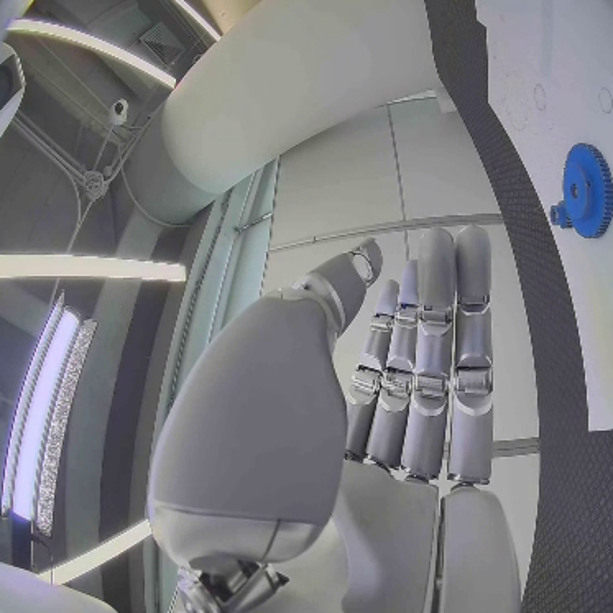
Q: Let me know the depth of the spot at 329,82. I need it in feet.
A: The camera is 3.4 feet from the spot at 329,82.
Q: So how far away from us is the spot at 171,253 in this picture, in feet?
A: Roughly 6.4 feet.
Q: Where along the depth axis is the spot at 148,311, counting from the camera, in feet?
A: About 5.2 feet.
Q: Compute the depth of the spot at 212,176 in camera coordinates. I need it in feet.
A: Roughly 5.4 feet.
Q: Which of these is closer to the viewer: the spot at 426,204 or the spot at 163,336?
A: The spot at 426,204 sits closer.
Q: How much distance separates the camera from the spot at 498,304, in feet?
A: 2.7 feet, roughly.
Q: I'm wondering how far the spot at 171,253 is from the spot at 329,82. I need it in feet.
A: Approximately 5.8 feet.
